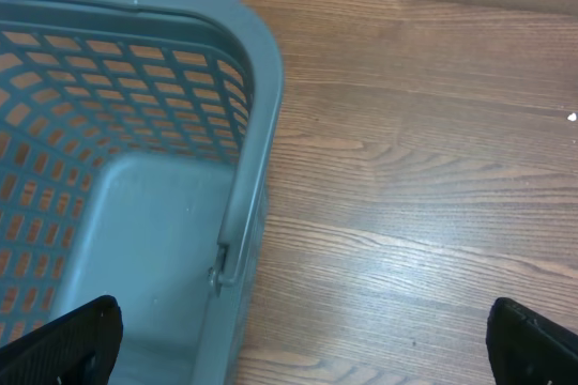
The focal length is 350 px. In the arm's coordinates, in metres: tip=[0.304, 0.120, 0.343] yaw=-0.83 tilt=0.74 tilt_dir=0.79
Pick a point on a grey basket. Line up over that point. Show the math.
Grey basket: at (119, 92)
Spot straight below the gripper: (311, 298)
Error right in the picture ≈ -0.176 m
Error up in the picture ≈ 0.184 m
Picture right, in the arm's axes = (cos(yaw), sin(yaw)) = (cos(-0.83), sin(-0.83)) = (0.675, -0.738)
Picture up, in the arm's axes = (-sin(yaw), cos(yaw)) = (0.738, 0.675)
Move = error right · picture right + error up · picture up = -0.176 · (0.675, -0.738) + 0.184 · (0.738, 0.675) = (0.017, 0.254) m
New position = tip + move = (0.304, 0.120) + (0.017, 0.254) = (0.321, 0.374) m
Distance to move = √(0.017² + 0.254²) = 0.255 m
Lined up already (within 0.02 m)? 0.255 ≥ 0.02, so no
